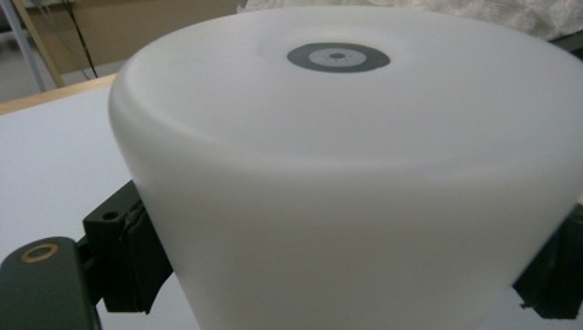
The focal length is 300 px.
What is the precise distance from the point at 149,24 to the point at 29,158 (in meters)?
1.423

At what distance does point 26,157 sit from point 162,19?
144.2 cm

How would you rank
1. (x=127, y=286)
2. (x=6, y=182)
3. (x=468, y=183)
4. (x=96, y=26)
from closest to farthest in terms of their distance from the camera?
1. (x=468, y=183)
2. (x=127, y=286)
3. (x=6, y=182)
4. (x=96, y=26)

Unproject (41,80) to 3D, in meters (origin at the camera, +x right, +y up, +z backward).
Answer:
(-1.122, 0.381, -1.331)

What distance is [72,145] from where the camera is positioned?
0.820 ft

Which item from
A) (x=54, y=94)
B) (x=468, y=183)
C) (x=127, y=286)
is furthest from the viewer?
(x=54, y=94)

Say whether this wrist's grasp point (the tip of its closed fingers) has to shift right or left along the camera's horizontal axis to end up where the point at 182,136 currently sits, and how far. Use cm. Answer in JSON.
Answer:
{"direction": "left", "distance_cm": 2.7}

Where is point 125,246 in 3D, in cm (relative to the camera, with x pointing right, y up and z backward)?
(-3.8, -1.9, -6.9)

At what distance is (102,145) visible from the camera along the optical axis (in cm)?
24.9

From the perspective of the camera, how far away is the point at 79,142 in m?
0.253

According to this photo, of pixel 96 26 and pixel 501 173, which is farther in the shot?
pixel 96 26

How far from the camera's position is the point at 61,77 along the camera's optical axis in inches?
52.90

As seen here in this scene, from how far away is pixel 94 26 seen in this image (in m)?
1.283

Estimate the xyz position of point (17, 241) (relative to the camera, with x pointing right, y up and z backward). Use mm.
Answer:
(-161, -45, -174)

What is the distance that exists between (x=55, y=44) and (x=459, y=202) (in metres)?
1.669

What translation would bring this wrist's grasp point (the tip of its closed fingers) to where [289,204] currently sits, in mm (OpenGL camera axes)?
(-10, 2, 70)

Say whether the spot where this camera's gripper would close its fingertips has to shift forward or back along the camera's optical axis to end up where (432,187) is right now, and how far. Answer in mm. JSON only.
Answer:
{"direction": "back", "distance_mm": 70}

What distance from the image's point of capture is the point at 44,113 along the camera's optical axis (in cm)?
29.4

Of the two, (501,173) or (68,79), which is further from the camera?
(68,79)

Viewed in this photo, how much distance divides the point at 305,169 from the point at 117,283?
61 mm

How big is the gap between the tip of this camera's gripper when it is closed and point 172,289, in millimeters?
96

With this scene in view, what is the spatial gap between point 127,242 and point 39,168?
0.725 feet

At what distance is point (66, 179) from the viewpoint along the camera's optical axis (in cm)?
21.6

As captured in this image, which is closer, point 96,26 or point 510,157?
point 510,157

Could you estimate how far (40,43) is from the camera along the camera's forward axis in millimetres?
1226

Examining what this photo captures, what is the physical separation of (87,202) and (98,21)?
1445 millimetres

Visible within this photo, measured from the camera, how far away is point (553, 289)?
0.238ft
